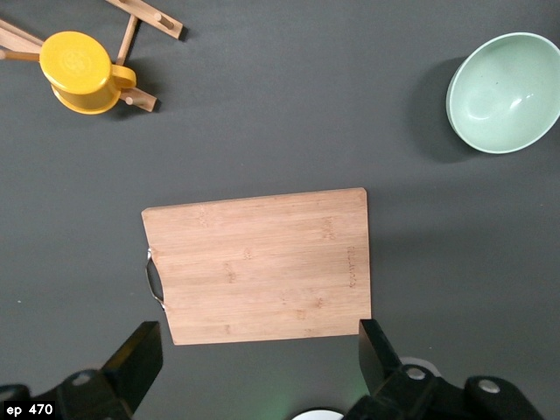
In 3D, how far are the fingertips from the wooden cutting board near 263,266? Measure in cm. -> 35.7 centimetres
